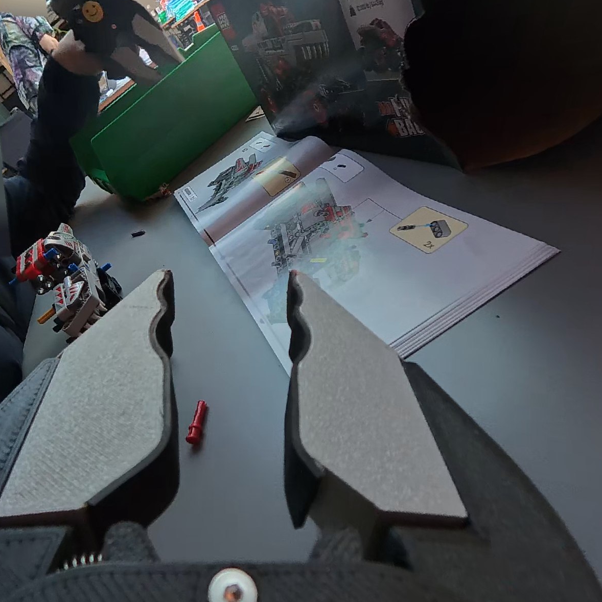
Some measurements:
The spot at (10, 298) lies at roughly 42.7 centimeters from the camera.
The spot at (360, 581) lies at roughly 5.2 centimeters from the camera.
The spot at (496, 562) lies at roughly 6.2 centimeters from the camera.
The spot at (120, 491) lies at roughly 6.0 centimeters from the camera.
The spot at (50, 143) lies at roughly 57.5 centimeters from the camera.
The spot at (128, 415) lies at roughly 7.3 centimeters from the camera.
